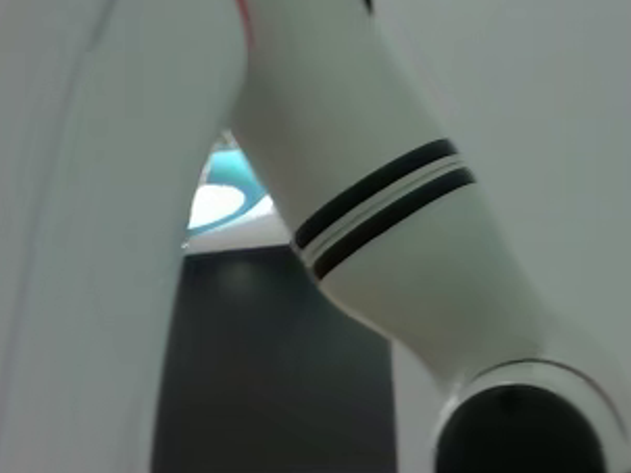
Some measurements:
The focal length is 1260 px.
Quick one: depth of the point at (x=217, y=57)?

About 39.9 cm.

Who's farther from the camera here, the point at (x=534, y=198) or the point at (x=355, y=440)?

The point at (x=355, y=440).

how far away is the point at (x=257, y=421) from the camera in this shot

About 459.3 cm.

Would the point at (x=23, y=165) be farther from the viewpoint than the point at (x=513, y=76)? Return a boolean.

False

